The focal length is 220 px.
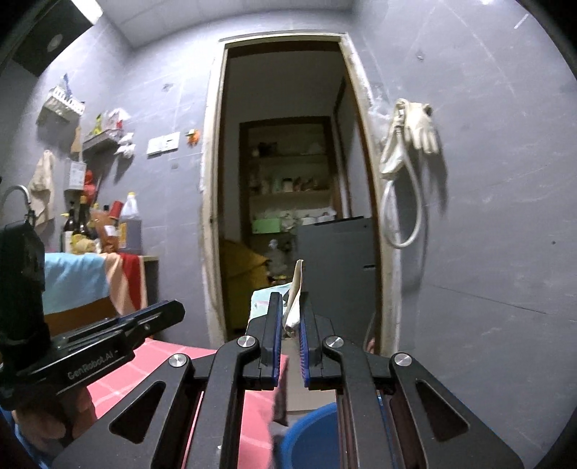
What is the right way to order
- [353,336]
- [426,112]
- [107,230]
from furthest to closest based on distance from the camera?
1. [353,336]
2. [107,230]
3. [426,112]

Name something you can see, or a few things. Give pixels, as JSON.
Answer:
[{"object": "folded printed wrapper", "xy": [294, 299]}]

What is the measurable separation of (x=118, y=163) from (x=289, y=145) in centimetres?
168.6

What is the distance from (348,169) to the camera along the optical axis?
6.001 feet

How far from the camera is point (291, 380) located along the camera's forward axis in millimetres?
1093

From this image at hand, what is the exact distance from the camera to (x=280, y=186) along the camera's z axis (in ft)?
6.945

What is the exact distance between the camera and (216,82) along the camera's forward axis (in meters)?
0.848

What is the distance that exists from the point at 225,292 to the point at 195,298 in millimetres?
159

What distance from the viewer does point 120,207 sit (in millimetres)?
792

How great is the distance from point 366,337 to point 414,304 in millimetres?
463

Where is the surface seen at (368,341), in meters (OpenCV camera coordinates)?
(0.471, 0.581, 1.121)

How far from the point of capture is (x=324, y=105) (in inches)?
75.64

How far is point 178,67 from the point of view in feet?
2.799

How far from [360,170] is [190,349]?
154.1cm

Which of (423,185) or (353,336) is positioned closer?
(423,185)

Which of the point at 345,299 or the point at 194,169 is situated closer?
the point at 194,169

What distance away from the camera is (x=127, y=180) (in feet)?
2.715

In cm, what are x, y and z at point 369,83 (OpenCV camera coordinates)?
(40.1, -75.6, 81.2)
